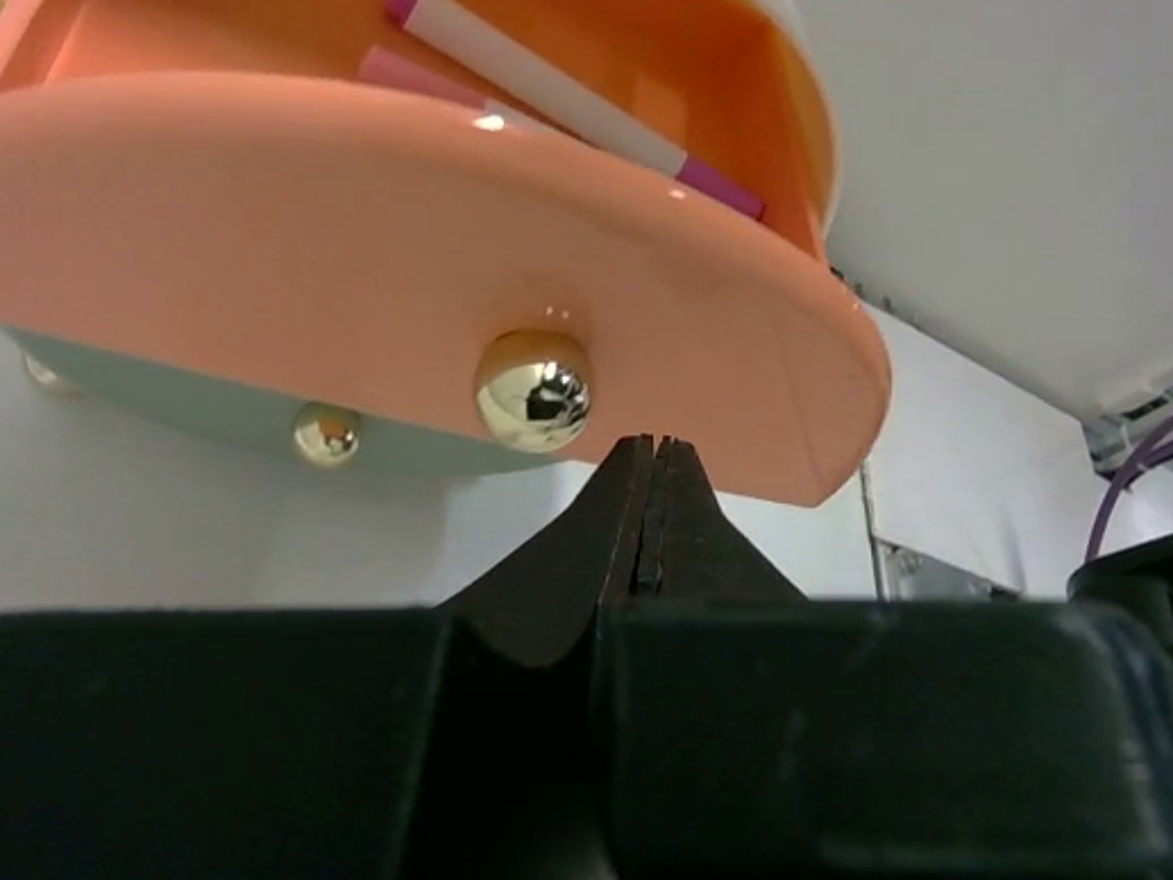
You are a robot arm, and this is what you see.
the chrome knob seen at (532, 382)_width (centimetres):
2.1
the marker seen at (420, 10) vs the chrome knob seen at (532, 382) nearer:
chrome knob
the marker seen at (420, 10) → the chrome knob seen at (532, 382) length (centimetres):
12.1
